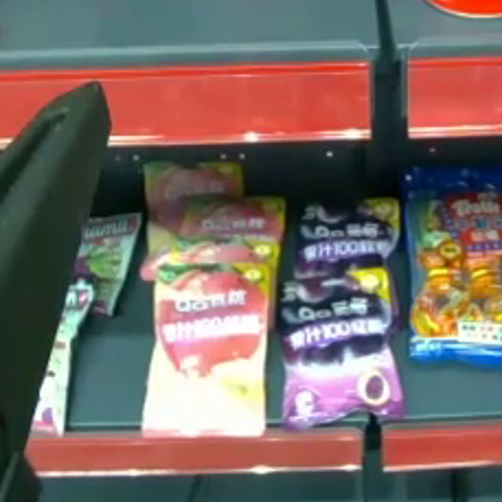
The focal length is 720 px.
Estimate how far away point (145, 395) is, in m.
0.664
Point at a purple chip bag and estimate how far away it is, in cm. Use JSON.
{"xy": [334, 307], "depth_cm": 71.1}
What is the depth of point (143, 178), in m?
0.819
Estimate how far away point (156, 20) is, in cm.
38.1
